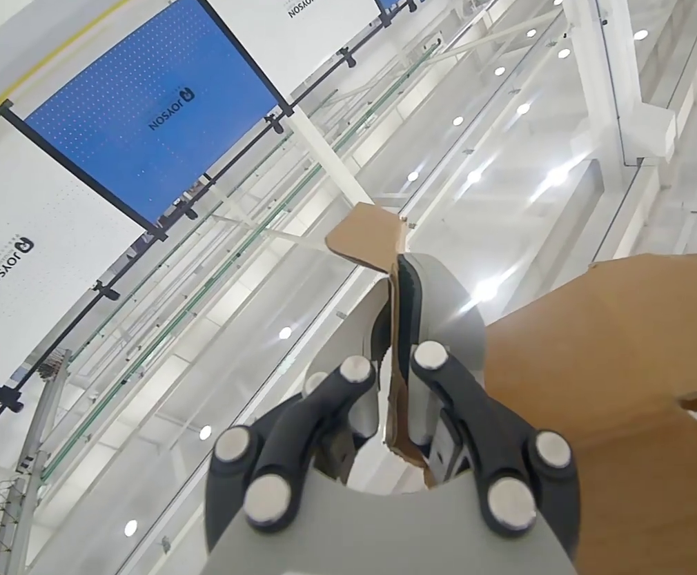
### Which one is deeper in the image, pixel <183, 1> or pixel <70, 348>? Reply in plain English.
Pixel <70, 348>, it's more distant.

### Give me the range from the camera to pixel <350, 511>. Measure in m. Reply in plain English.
I'd estimate 0.06 meters.

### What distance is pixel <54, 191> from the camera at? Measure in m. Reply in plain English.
Roughly 2.36 meters.

